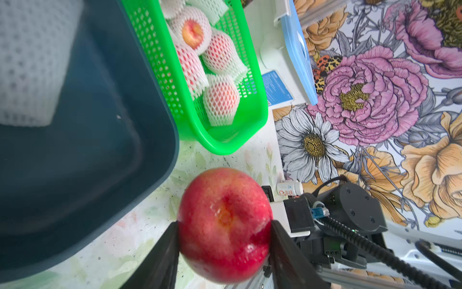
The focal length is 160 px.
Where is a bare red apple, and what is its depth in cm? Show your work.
Location: (225, 225)
Edge pixels: (178, 220), (270, 230)
Span in the image = √((270 − 178)² + (230 − 220)²) = 93 px
Physical span ≈ 5.1 cm
Depth = focal length × physical span / span in the image = 160 × 5.1 / 93 = 8.8 cm
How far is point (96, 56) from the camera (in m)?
0.190
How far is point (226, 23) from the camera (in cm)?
36.2
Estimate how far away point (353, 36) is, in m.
0.627
